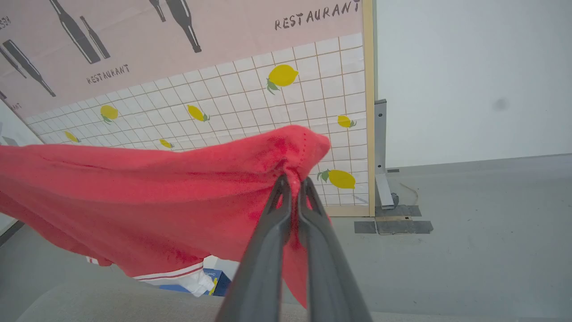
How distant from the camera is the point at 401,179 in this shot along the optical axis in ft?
2.935

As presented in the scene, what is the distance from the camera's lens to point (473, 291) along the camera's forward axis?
550mm

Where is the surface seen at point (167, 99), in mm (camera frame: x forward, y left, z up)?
(628, 340, 175)

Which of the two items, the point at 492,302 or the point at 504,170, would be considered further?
the point at 504,170

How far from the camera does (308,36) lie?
465mm

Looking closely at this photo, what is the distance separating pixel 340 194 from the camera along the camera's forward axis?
2.480 ft

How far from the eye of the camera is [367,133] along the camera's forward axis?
1.926 feet

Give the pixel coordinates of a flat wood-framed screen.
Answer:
[313, 103]

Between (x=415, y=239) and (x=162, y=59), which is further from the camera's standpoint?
(x=415, y=239)

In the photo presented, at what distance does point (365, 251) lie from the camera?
2.369 ft

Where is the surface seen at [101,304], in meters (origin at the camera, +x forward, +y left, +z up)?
(0.408, 0.359, -0.281)

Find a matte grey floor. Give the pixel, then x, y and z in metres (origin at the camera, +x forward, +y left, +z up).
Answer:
(469, 259), at (0.618, -0.529, -0.288)

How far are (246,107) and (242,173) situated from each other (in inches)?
20.17

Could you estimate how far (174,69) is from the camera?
1.852 ft

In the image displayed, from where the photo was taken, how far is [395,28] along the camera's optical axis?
57.4cm

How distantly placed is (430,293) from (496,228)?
0.329 meters

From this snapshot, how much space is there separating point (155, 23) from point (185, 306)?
0.604 metres

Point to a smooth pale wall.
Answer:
(469,67)

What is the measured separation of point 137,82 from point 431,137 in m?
0.947

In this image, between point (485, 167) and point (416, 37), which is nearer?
point (416, 37)
